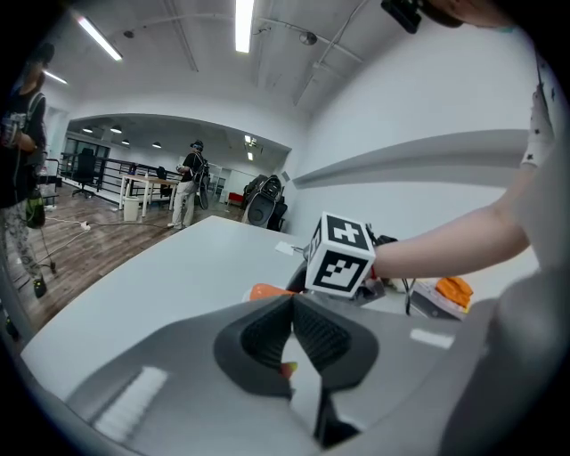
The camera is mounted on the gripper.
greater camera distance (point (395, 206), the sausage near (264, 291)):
Point (395, 206).
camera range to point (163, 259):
10 inches.
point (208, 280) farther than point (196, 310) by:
3 inches.
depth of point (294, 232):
82 inches.
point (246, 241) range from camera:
22 inches.
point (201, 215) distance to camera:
124 inches.
